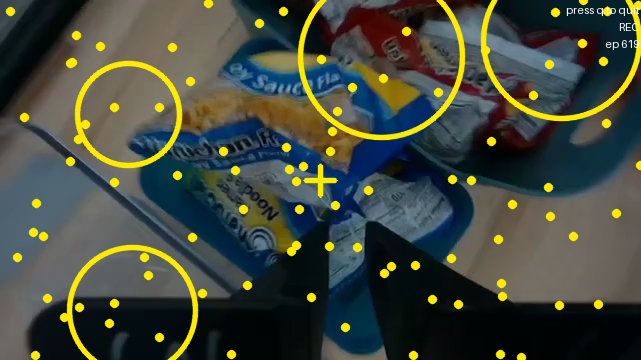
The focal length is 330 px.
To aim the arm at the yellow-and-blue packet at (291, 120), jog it 2.4 cm to the left and 3.3 cm up.
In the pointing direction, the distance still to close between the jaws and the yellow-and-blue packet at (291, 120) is 4.4 cm.
